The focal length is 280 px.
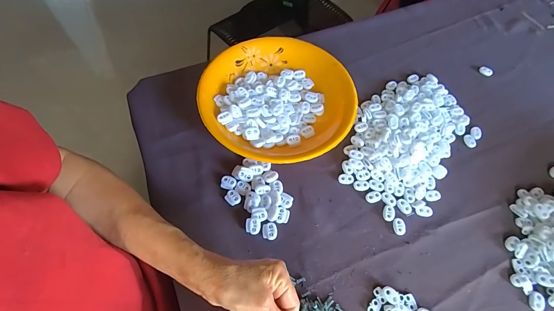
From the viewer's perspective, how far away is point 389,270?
0.363 m

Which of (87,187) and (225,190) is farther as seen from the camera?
(225,190)

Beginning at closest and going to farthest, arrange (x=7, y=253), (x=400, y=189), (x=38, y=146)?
(x=7, y=253) → (x=38, y=146) → (x=400, y=189)

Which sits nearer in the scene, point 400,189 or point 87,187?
point 87,187

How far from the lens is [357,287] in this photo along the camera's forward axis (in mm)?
352

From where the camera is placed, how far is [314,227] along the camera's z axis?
38.3cm

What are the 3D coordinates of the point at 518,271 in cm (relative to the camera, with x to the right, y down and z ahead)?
(31.7, 15.3, 37.2)

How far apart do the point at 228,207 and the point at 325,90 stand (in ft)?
0.823

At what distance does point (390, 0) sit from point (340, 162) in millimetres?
702

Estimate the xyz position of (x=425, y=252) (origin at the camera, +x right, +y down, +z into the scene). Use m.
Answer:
(0.197, 0.129, 0.377)

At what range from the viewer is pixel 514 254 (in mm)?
379

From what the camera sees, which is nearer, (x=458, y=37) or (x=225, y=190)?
(x=225, y=190)

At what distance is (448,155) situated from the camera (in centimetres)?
44.3

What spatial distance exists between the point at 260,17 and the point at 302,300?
0.794 metres

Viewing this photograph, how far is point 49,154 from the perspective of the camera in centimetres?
25.2

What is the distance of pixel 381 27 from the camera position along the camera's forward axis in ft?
1.866

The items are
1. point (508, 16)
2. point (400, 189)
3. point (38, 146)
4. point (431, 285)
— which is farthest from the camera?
point (508, 16)

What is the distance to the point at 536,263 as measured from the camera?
37.1 cm

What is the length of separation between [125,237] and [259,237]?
0.521ft

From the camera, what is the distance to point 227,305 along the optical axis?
0.838 ft

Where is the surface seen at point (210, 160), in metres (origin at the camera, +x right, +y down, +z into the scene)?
(-0.099, 0.007, 0.424)

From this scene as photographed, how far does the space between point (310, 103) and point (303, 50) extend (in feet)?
0.356

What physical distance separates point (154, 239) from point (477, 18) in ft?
2.458
